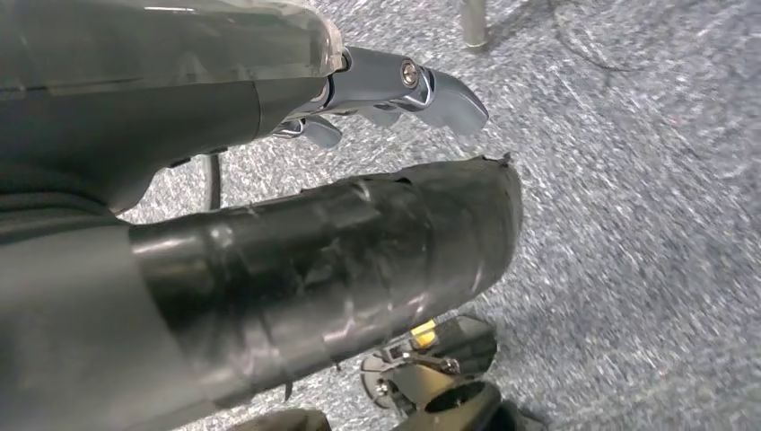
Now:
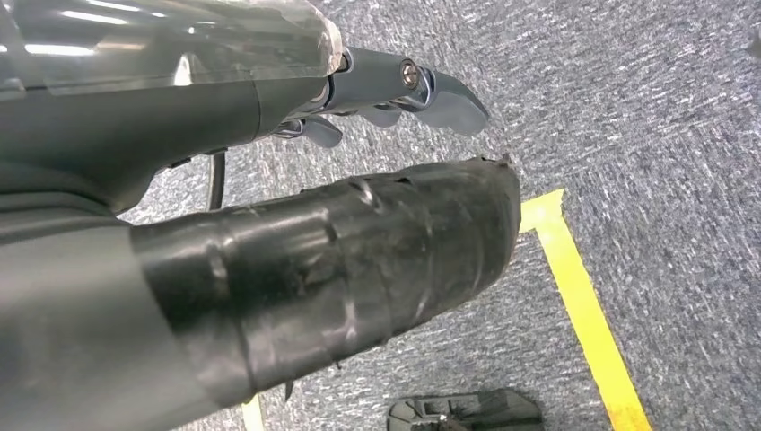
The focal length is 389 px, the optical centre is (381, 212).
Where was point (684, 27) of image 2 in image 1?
out of view
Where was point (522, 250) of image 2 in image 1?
hidden
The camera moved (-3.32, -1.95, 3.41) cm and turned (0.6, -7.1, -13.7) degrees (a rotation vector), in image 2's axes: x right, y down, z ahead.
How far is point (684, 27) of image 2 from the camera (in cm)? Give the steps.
In image 1: out of view, so can't triangulate
Depth ~ 60.4 cm
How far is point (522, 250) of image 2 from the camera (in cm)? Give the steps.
In image 1: hidden, so can't triangulate
Depth ~ 62.2 cm
